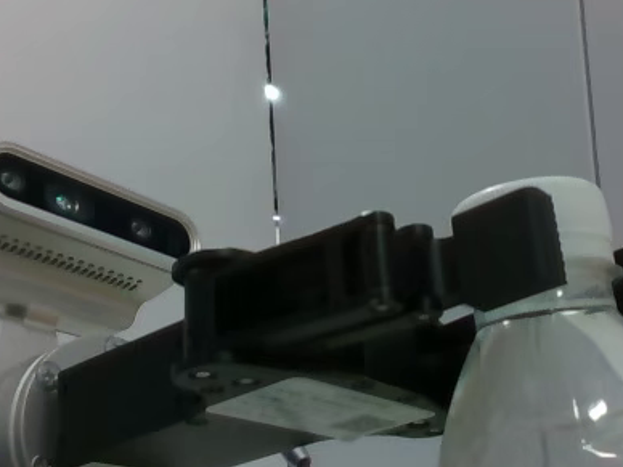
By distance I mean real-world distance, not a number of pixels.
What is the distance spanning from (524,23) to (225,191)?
14.01 inches

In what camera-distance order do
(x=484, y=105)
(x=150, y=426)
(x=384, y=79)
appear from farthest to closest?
(x=384, y=79)
(x=484, y=105)
(x=150, y=426)

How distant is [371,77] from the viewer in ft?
2.719

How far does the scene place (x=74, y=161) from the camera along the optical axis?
85.3cm

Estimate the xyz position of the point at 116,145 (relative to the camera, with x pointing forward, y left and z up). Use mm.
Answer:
(876, 171, 78)

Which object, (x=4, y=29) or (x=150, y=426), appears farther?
(x=4, y=29)

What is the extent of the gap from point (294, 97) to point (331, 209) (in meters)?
0.126

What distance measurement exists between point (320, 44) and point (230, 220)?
185 mm

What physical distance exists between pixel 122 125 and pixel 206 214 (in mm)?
109

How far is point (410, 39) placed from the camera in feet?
2.587

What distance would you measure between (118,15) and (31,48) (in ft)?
0.289

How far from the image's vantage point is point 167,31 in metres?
0.920

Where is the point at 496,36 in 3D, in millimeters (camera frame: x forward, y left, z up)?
(703, -135, 143)

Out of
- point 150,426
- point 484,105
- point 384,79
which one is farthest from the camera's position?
point 384,79

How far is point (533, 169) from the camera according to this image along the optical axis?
667mm

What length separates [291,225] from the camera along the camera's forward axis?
36.56 inches

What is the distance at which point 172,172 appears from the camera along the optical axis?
0.901 metres

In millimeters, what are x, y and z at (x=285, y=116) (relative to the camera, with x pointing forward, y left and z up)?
(942, 25, 113)

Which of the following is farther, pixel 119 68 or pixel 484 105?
pixel 119 68

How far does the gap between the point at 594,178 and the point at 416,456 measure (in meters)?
0.277

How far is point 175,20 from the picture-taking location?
925 millimetres

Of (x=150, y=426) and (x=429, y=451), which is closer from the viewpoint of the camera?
(x=150, y=426)

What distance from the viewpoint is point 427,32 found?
769 mm
